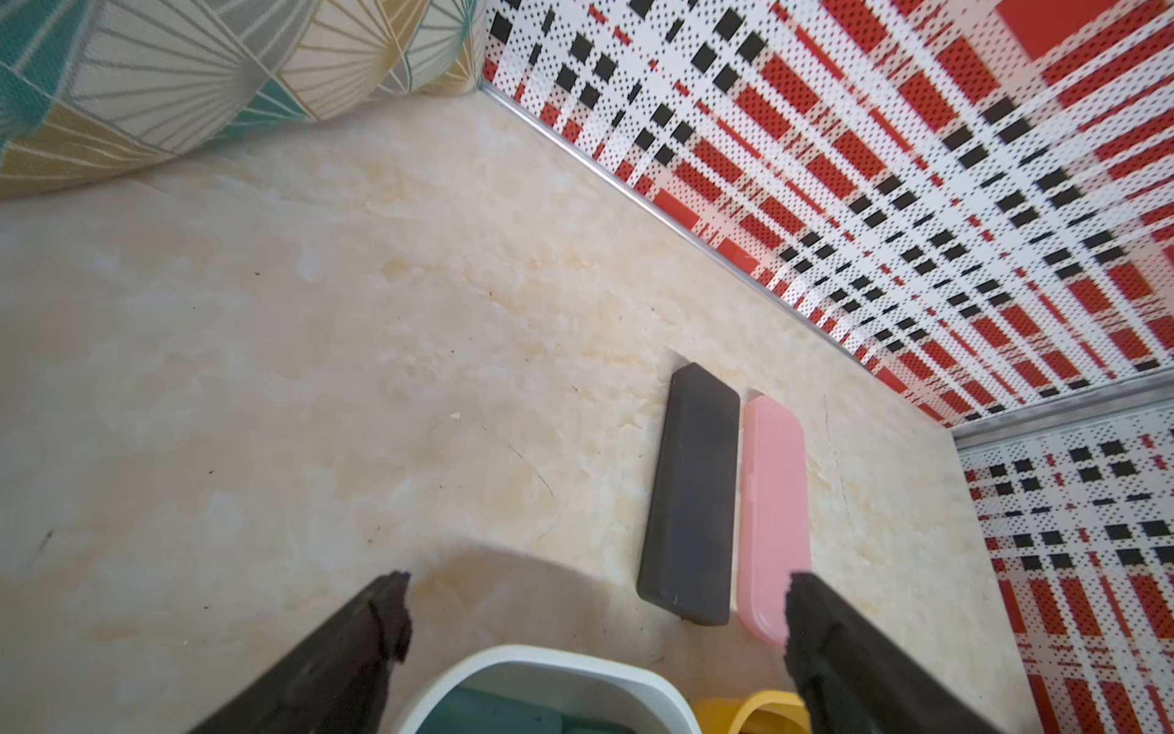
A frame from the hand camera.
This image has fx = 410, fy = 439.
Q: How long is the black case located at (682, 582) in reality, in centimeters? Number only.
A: 19.4
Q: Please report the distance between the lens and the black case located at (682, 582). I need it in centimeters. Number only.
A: 29.0
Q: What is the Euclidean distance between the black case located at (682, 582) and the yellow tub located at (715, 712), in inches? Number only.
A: 2.7
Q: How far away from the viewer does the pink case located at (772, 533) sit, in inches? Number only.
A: 14.6
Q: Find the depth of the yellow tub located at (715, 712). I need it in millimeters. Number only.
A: 245
